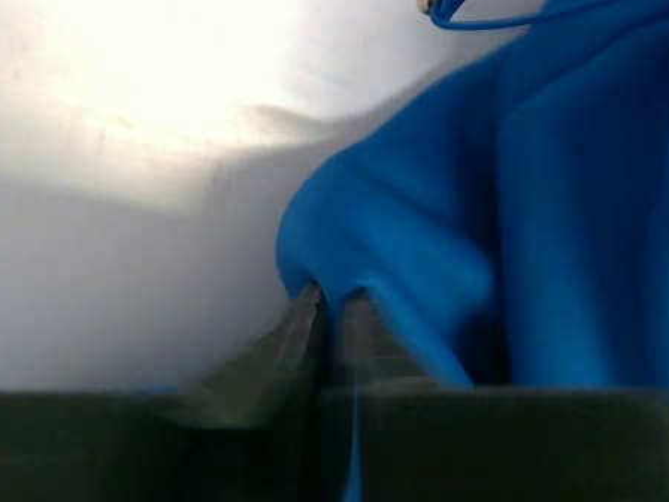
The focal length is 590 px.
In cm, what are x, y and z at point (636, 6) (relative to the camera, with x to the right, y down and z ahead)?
(9.6, -7.7, 17.8)

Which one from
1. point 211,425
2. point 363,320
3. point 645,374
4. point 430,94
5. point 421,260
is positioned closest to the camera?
point 211,425

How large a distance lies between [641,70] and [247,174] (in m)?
0.126

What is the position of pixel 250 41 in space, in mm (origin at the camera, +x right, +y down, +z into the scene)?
(-26, -65, 179)

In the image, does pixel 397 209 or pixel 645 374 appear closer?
pixel 645 374

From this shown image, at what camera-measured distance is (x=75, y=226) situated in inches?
6.78

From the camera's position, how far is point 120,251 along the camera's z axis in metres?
0.180

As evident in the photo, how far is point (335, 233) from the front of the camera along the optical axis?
0.166m

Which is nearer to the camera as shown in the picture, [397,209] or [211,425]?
[211,425]

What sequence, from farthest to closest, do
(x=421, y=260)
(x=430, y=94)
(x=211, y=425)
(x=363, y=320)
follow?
(x=430, y=94)
(x=421, y=260)
(x=363, y=320)
(x=211, y=425)

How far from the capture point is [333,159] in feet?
0.640

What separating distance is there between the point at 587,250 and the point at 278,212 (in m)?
0.099

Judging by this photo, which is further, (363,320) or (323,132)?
(323,132)

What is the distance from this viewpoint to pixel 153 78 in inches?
6.69

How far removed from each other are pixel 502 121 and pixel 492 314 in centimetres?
6.5

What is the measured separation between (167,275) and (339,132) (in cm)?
7.4

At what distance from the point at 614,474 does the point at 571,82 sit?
174 mm

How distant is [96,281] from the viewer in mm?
179

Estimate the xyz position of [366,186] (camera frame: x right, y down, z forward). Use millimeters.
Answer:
(10, -21, 185)

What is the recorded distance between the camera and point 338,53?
0.193m

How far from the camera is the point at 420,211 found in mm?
188

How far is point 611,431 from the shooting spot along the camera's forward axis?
0.108 ft

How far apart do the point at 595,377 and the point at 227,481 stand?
0.140 meters
